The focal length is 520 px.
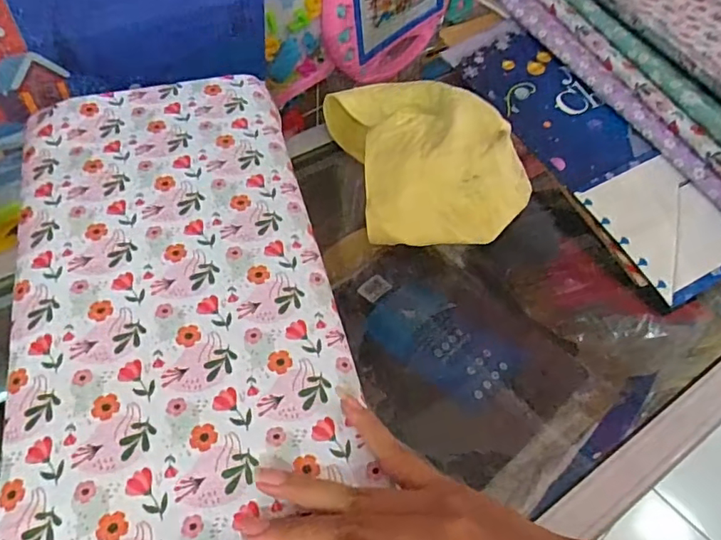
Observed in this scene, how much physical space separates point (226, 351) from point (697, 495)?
167.9 centimetres

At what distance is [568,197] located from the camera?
44.6 cm

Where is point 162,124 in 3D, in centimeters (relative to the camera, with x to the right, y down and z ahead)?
(-14.5, -10.6, 38.3)

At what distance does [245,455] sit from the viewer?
260mm

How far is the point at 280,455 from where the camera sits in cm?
26.1

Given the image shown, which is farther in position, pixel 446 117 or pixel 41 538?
pixel 446 117

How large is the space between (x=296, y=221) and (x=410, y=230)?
0.338 ft

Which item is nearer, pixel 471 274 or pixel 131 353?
pixel 131 353

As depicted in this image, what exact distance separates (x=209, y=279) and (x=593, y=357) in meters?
0.385

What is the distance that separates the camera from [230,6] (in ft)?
1.477

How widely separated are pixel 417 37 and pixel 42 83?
25.13 inches

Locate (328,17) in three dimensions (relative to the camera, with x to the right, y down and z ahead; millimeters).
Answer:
(-45, -347, 720)

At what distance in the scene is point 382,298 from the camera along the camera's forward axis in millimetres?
550

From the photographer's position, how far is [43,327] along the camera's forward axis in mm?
291

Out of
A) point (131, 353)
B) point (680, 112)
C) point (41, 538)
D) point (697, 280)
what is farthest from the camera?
point (680, 112)

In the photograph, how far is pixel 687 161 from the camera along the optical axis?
435 millimetres

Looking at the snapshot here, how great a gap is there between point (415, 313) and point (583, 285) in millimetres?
165

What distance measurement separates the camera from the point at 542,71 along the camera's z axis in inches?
20.02

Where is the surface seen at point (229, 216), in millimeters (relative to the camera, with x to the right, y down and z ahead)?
(-85, -35, 339)

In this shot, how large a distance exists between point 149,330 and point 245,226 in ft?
0.285

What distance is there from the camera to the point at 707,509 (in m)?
1.496

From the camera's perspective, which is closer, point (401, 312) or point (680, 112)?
point (680, 112)

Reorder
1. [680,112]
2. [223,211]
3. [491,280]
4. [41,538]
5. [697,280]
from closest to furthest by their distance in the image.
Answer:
[41,538]
[223,211]
[697,280]
[680,112]
[491,280]
